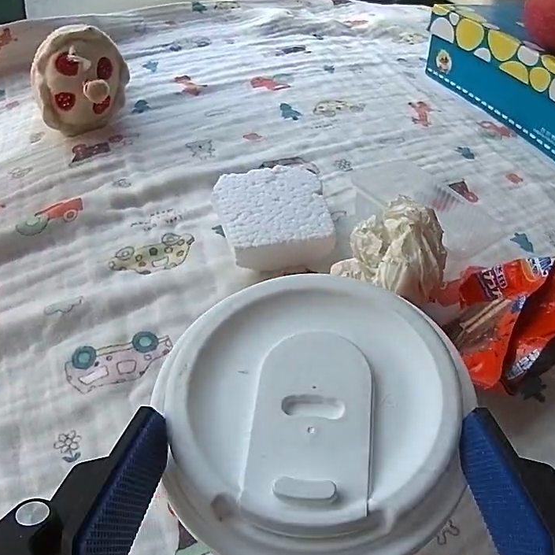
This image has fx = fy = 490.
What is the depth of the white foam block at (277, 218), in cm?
26.8
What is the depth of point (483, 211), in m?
0.322
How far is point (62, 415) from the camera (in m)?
0.190
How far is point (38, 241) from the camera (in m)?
0.258
